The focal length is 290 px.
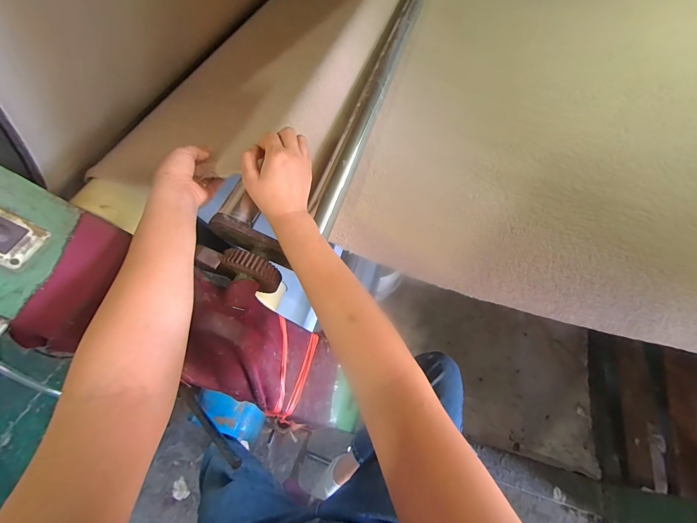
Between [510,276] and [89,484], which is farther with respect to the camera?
[510,276]

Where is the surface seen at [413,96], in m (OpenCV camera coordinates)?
(0.159, -0.404, 0.717)

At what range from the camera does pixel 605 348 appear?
4.788 ft

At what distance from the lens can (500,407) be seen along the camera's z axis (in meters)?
1.401

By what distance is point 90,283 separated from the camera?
0.315 metres

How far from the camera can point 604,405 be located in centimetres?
138.4

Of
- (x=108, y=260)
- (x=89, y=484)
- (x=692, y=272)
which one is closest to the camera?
(x=89, y=484)

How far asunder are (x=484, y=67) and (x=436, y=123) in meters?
0.344

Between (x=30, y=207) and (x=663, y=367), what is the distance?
2.204 m

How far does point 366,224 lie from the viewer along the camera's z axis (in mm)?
526

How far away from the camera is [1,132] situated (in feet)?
1.136

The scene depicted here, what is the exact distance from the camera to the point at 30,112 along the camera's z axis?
0.364m

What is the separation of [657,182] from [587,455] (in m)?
1.346

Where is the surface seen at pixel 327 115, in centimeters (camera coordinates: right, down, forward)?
(-3.9, -26.9, 53.8)

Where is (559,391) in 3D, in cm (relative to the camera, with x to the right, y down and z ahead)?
(107.5, 66.1, 149.5)

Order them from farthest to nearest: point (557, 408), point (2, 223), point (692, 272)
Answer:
point (557, 408) > point (692, 272) > point (2, 223)

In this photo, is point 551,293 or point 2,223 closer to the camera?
point 2,223

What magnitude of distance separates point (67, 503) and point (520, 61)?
1.254 meters

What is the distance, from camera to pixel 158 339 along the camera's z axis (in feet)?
0.882

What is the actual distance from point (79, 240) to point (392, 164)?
0.495m

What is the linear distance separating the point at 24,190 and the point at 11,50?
6.31 inches

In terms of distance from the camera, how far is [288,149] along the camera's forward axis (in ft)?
1.241

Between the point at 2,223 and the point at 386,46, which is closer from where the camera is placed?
the point at 2,223
